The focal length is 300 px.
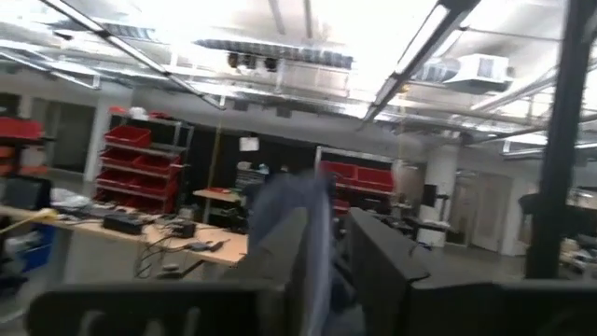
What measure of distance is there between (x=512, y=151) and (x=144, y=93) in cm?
626.6

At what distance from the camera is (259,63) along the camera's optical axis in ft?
15.352

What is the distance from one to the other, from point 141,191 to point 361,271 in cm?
542.4

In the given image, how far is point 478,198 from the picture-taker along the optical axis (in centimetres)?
477.4

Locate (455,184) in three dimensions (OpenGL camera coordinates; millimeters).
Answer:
(2487, -219, -4832)

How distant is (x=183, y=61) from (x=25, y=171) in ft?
9.726

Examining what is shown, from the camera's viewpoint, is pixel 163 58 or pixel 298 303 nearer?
pixel 298 303

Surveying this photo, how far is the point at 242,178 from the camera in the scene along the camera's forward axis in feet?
16.779

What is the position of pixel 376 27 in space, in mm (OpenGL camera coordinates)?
(816, 1552, -3255)

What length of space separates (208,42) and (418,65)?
9.346ft

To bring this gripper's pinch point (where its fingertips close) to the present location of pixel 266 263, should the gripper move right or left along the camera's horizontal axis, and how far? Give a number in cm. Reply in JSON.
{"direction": "left", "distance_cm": 1.8}

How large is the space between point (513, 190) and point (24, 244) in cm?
626.1

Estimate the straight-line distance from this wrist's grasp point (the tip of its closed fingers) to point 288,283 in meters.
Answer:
0.053

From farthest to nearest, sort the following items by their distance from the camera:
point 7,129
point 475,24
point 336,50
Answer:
point 336,50, point 475,24, point 7,129

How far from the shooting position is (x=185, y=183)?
16.885ft

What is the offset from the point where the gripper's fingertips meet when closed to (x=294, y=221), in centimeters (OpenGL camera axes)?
(-1.2, 0.4, 1.8)

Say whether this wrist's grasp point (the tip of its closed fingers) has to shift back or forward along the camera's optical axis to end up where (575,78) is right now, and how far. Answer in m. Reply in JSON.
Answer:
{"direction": "forward", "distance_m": 0.420}

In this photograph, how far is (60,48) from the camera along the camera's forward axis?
15.372 feet

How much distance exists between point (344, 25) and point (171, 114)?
11.142 ft

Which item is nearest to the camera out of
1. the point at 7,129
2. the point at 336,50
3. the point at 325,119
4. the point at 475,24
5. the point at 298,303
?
the point at 298,303

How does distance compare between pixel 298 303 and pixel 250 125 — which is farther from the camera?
pixel 250 125

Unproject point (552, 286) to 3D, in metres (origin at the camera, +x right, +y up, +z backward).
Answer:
(0.031, -0.014, -0.037)

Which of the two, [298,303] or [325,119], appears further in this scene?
[325,119]

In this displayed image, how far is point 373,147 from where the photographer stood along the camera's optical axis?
502.8 centimetres

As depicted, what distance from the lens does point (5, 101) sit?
4977 mm

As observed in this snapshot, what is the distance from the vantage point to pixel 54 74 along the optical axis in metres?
5.074

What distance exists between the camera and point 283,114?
5163 mm
